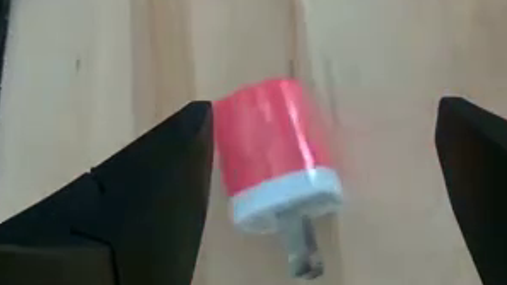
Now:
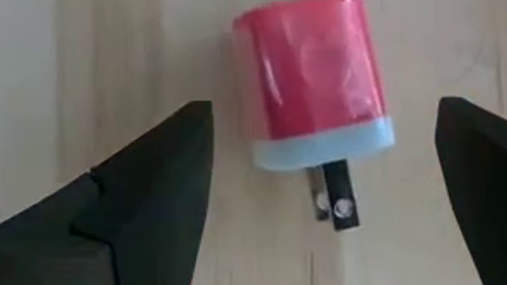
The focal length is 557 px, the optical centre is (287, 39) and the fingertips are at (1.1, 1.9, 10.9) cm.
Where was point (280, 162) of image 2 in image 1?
[245, 211]
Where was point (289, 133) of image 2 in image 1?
[246, 184]
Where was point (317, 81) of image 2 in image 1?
[264, 139]
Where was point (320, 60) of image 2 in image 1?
[271, 121]
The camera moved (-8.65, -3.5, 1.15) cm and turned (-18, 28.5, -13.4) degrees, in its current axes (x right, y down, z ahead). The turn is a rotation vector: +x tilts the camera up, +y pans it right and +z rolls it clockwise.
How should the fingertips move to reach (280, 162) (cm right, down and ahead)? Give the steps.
Same point in image 1: (245, 211)
Lens distortion: small
Without the rotation = (245, 211) rotated by (18, -28.5, 13.4) degrees = (-88, -9)
Disparity in x = -88 - 280 = -368 px
Pixels from centre = -88 - 287 = -375 px
Depth = (focal length · move right - pixels from centre · move ahead) / disparity = (557 · (-8.65) - (-375) · 1.15) / (-368) = (-4818.05 - (-431.25)) / (-368) = -4386.8 / (-368) = 11.9 cm
Right of the camera = (x - centre x) · depth / focal length = (280 - 287) · 11.9 / 557 = -0.1 cm
Down from the camera = (y - centre y) · depth / focal length = (162 - 39) · 11.9 / 557 = 2.6 cm
Offset = (right, down, depth) - fingertips = (-0.1, 2.6, 11.9) - (1.1, 1.9, 10.9) = (-1.2, 0.7, 1.0) cm
Between the fingers? maybe
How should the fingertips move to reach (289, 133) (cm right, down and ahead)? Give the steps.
Same point in image 1: (246, 184)
Lens distortion: small
Without the rotation = (246, 184) rotated by (18, -28.5, 13.4) degrees = (-82, -39)
Disparity in x = -82 - 289 = -371 px
Pixels from centre = -82 - 287 = -369 px
Depth = (focal length · move right - pixels from centre · move ahead) / disparity = (557 · (-8.65) - (-369) · 1.15) / (-371) = (-4818.05 - (-424.35)) / (-371) = -4393.7 / (-371) = 11.8 cm
Right of the camera = (x - centre x) · depth / focal length = (289 - 287) · 11.8 / 557 = 0.0 cm
Down from the camera = (y - centre y) · depth / focal length = (133 - 39) · 11.8 / 557 = 2.0 cm
Offset = (right, down, depth) - fingertips = (0.0, 2.0, 11.8) - (1.1, 1.9, 10.9) = (-1.1, 0.1, 0.9) cm
Between the fingers? maybe
